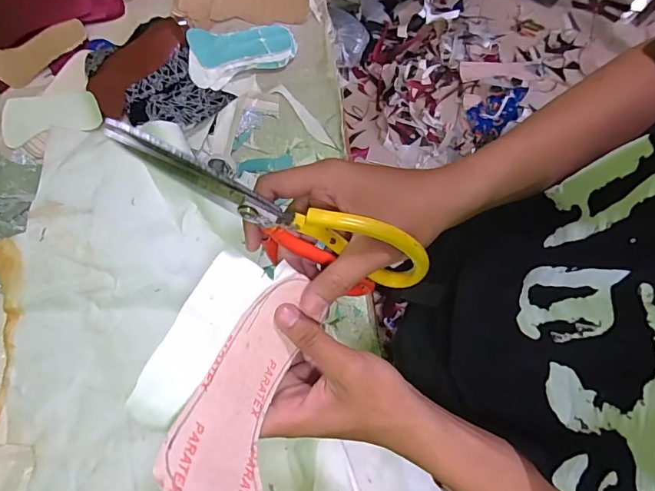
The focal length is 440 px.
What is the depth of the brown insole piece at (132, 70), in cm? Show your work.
Edges: (174, 19), (99, 108)
Real size ≈ 19.0 cm
Size in the image = sqrt((174 - 99)^2 + (108 - 19)^2) = 116 px
Distance = focal length * real size / size in the image = 440 * 19.0 / 116 = 72.1 cm
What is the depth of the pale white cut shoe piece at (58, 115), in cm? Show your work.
Edges: (0, 126), (98, 103)
Real size ≈ 16.0 cm
Size in the image = sqrt((98 - 0)^2 + (126 - 103)^2) = 101 px
Distance = focal length * real size / size in the image = 440 * 16.0 / 101 = 69.7 cm
